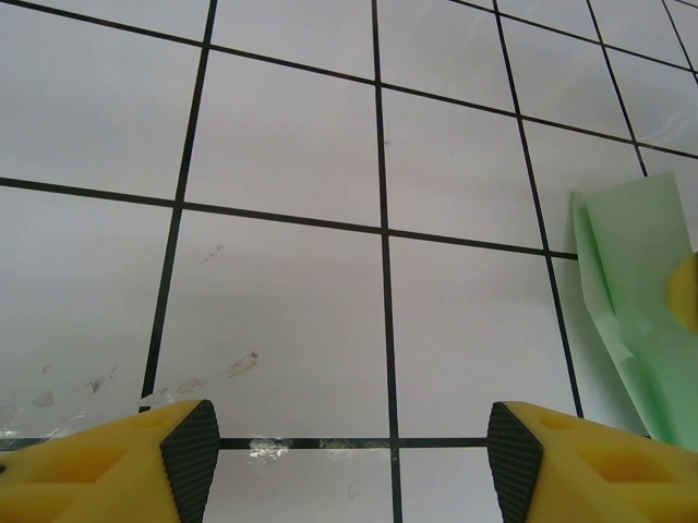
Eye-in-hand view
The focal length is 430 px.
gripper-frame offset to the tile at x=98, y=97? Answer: Left by 0.120 m, up by 0.053 m, forward by 0.148 m.
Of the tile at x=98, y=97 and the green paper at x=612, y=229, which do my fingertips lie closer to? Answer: The tile.
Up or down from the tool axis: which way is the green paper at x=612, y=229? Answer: Down.
